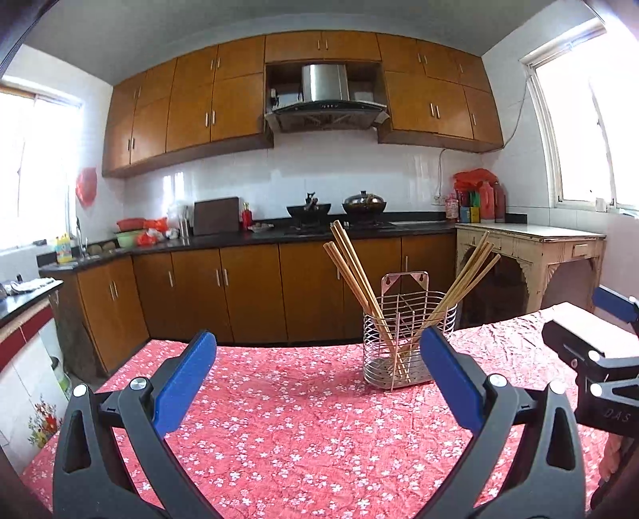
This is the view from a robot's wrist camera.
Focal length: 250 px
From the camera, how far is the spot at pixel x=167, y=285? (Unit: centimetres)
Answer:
Roughly 144.7 centimetres from the viewpoint.
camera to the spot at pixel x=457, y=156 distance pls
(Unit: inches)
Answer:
It's about 73.7 inches away.
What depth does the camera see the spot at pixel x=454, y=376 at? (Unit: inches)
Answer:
It's about 3.0 inches away.
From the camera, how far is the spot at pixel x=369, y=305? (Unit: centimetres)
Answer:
31.1 centimetres, roughly.
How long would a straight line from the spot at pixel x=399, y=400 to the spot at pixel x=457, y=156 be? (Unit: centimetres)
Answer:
Around 227.1 centimetres.
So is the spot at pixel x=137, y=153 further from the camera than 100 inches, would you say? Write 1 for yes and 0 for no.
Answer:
0
